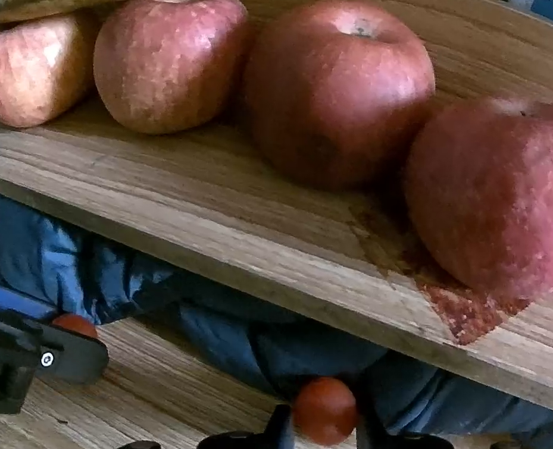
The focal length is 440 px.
point (58, 143) z-depth = 7.2 inches
point (382, 234) depth from viewpoint = 5.7 inches
estimated depth of point (536, 230) = 3.7 inches
